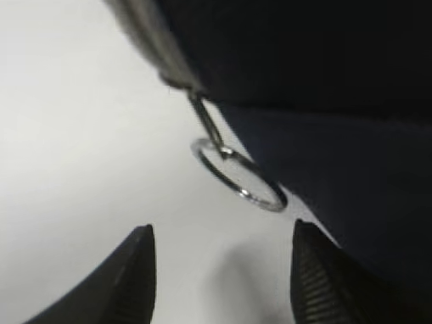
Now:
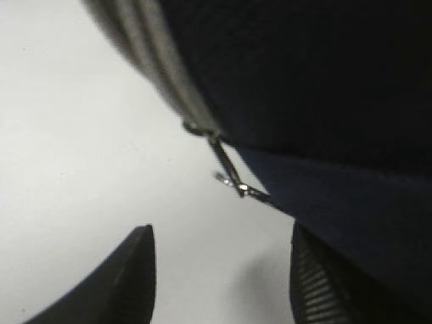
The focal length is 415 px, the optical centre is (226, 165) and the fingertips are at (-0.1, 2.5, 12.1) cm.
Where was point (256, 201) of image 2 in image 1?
[241, 167]
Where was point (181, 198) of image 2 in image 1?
[164, 162]
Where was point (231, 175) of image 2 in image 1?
[212, 136]
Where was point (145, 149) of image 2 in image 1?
[130, 110]
